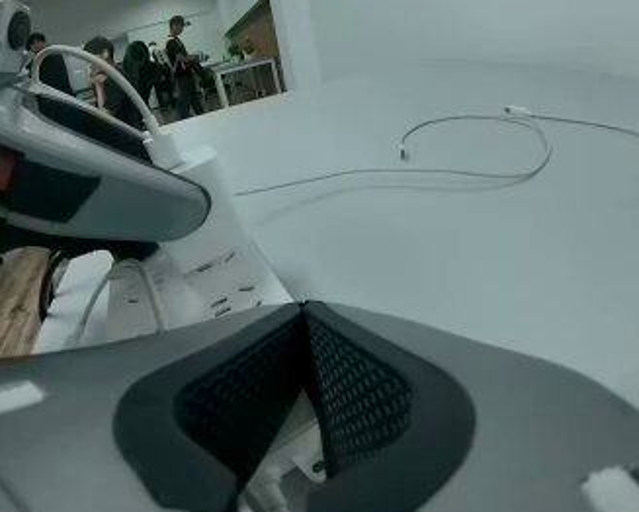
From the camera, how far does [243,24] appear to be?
3.41 meters

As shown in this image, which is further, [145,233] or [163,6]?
[163,6]

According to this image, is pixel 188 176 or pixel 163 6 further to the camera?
pixel 163 6

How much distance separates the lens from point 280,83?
3332 mm

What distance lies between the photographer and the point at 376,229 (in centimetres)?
22.1

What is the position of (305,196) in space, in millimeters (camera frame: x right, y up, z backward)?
(-13, 56, -277)

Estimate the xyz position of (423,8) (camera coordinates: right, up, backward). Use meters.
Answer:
(0.463, 1.008, -0.904)

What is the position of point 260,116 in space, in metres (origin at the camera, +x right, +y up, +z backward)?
(-0.126, 0.289, -0.560)

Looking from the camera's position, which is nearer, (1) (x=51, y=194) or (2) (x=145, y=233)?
(1) (x=51, y=194)

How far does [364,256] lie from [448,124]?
26.5 cm

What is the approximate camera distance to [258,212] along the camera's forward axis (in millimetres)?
271

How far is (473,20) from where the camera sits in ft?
2.44

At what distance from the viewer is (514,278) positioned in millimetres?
160

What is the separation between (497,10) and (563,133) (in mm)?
803

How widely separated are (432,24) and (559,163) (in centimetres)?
112.4

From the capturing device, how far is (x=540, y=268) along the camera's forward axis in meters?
0.16

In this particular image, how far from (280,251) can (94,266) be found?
171 mm

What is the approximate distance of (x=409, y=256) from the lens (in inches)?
7.61

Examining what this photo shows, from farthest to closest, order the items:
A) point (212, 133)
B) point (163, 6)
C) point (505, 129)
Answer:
point (163, 6), point (212, 133), point (505, 129)

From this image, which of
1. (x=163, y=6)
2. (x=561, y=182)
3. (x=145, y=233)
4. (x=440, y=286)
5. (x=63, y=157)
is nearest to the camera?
(x=63, y=157)

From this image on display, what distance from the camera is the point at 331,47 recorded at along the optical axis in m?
1.78

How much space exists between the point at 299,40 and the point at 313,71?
11.81 inches

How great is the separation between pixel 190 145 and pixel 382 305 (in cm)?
47.9
